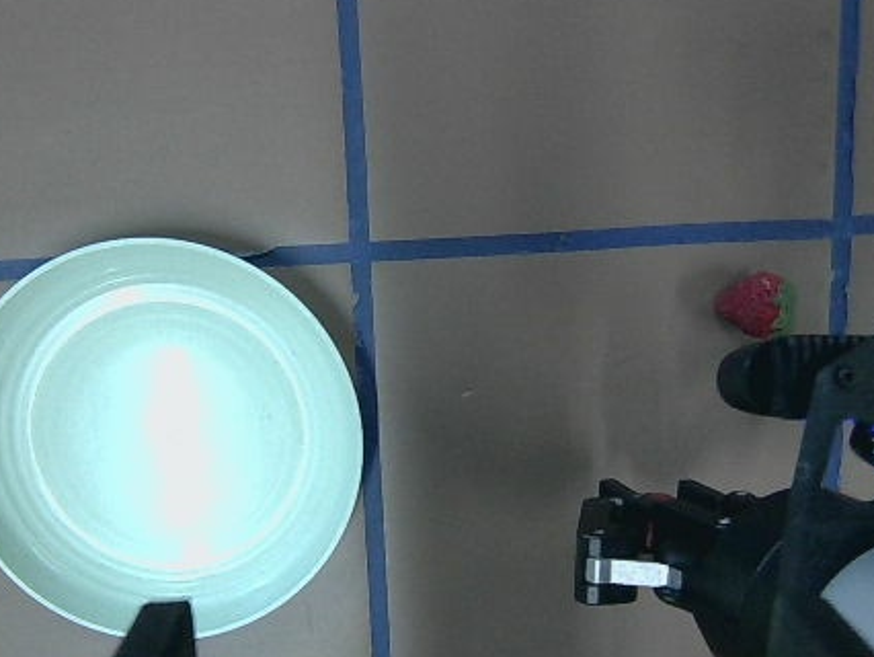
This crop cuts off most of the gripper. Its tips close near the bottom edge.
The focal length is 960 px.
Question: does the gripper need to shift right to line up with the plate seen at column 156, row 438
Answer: No

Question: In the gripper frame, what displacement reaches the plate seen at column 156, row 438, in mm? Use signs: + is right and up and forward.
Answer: (-146, -50, 312)

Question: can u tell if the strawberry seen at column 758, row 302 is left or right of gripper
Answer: right

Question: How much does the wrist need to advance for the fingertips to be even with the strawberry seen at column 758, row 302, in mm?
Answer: 307

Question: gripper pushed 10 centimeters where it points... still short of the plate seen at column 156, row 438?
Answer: Yes

